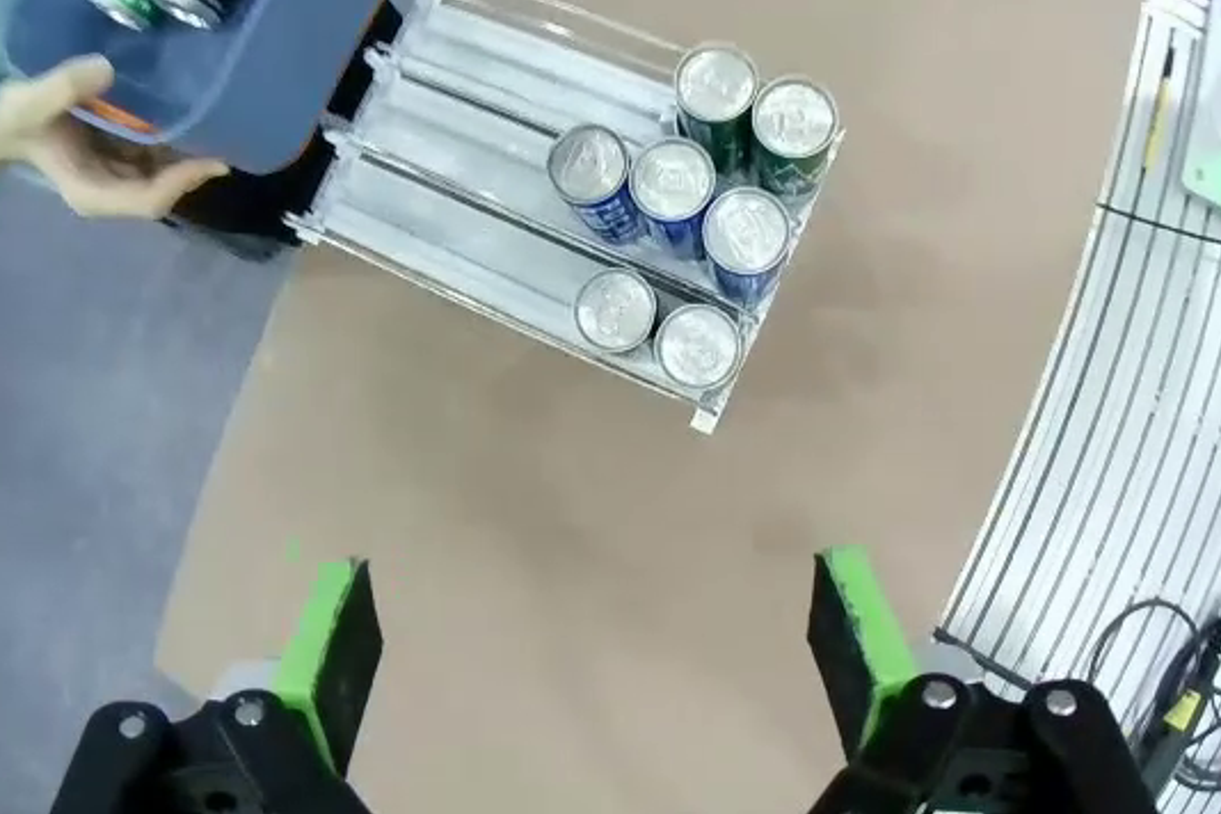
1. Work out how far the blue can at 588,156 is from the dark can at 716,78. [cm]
9.2 centimeters
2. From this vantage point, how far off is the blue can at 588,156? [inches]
19.5 inches
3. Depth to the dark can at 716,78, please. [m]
0.487 meters
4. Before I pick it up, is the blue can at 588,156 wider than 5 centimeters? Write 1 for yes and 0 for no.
0
